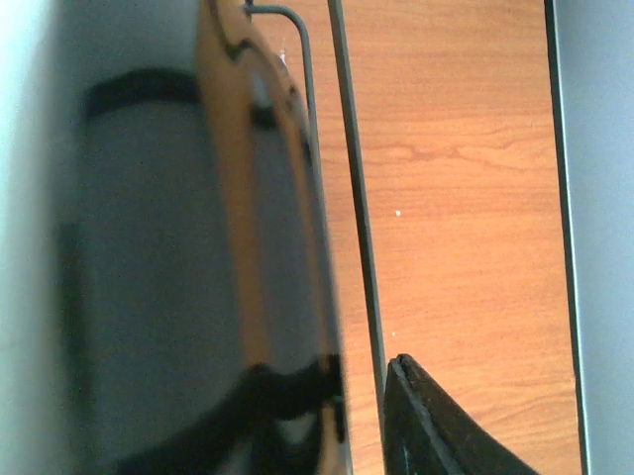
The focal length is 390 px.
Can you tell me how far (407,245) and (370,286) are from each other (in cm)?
3.9

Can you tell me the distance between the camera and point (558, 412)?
0.939 ft

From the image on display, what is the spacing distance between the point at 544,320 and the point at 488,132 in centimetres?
14.7

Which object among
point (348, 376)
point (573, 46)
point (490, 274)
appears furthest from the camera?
point (573, 46)

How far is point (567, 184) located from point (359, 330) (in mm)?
248

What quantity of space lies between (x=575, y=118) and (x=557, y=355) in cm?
21.0

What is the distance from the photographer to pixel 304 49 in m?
0.26

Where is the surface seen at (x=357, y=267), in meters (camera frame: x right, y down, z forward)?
(0.027, 0.022, 0.263)

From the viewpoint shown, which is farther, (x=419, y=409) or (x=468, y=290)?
(x=468, y=290)

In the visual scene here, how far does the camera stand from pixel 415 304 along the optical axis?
269mm

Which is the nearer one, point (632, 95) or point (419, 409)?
point (419, 409)

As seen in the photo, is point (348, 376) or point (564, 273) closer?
point (348, 376)

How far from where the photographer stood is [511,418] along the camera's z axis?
0.914ft

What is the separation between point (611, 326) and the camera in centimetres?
32.0

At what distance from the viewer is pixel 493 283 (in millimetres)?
282

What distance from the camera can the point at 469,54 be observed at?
0.29 metres

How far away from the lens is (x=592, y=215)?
1.089 feet

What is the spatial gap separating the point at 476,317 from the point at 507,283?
3.5cm

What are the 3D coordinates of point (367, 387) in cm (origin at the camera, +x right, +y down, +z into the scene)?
(3.4, 10.2, 26.0)

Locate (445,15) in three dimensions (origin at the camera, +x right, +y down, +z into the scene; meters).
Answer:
(0.096, -0.164, 0.286)

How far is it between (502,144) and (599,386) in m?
0.23

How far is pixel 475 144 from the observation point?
0.28 metres

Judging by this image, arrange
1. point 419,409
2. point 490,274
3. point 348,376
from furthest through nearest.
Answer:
1. point 490,274
2. point 348,376
3. point 419,409
